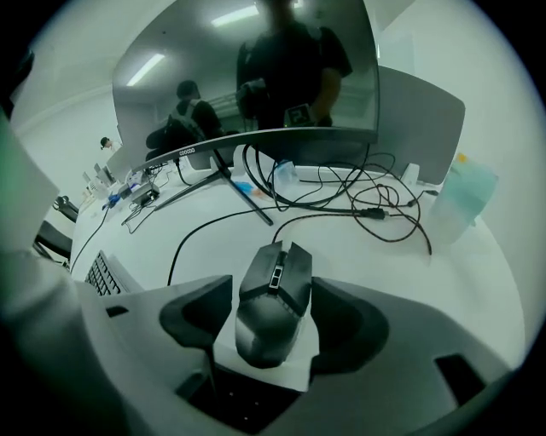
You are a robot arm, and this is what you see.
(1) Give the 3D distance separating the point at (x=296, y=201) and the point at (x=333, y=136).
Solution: 0.121 m
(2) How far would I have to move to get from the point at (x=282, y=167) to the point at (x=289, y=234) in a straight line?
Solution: 0.144 m
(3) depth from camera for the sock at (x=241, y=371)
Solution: I don't see any sock in this image.
